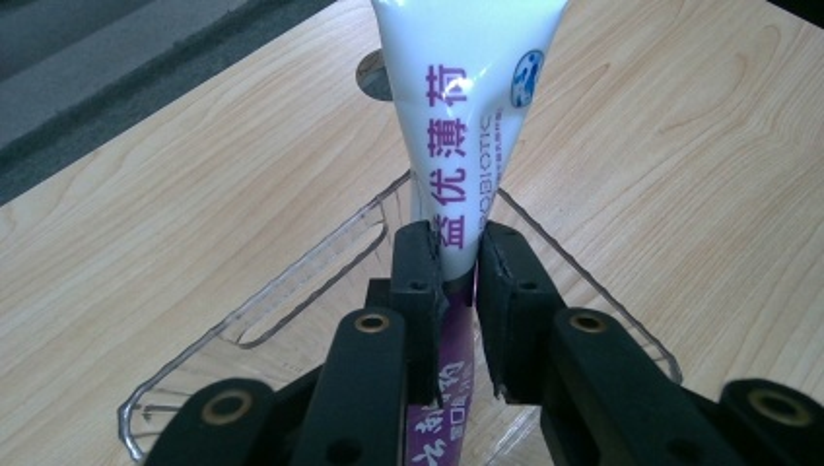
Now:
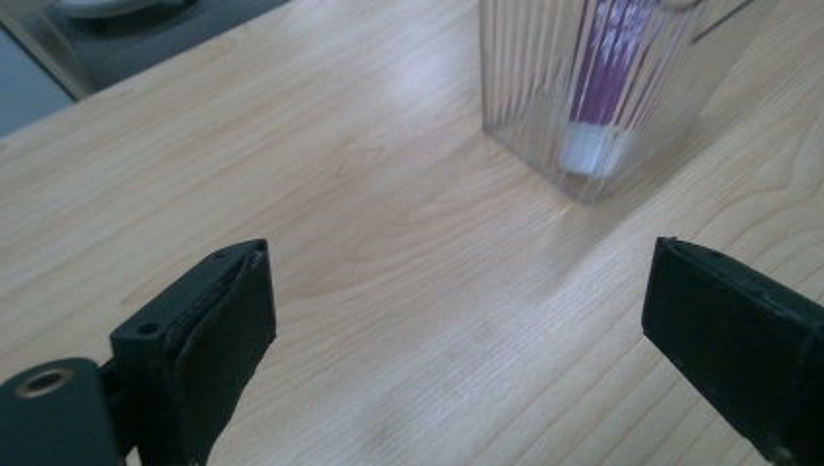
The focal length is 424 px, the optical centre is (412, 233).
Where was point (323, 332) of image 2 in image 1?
out of view
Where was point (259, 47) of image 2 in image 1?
[23, 252]
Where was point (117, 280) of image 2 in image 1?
out of view
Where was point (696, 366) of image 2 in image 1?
on the gripper
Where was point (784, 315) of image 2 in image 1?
on the gripper
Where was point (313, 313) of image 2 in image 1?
out of view
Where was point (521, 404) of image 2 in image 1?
out of view
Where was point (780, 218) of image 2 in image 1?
out of view
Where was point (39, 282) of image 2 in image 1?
out of view
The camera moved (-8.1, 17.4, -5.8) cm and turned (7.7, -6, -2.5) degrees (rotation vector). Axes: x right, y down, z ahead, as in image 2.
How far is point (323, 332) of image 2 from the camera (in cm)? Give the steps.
Match in image 1: out of view, so can't triangulate
Depth ≈ 19.1 cm
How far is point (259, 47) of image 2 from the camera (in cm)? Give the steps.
Match in image 1: (23, 252)
Lens distortion: small
Without the rotation = (23, 252) rotated by (-7.7, 6, 2.5) degrees = (92, 291)
Shift in y = 291 - 47 = 244 px
Pixels from centre = 291 - 233 = 58 px
Depth = (focal length · move down - pixels from centre · move ahead) / shift = (424 · 17.4 - 58 · (-5.8)) / 244 = (7377.6 - (-336.4)) / 244 = 7714 / 244 = 31.6 cm
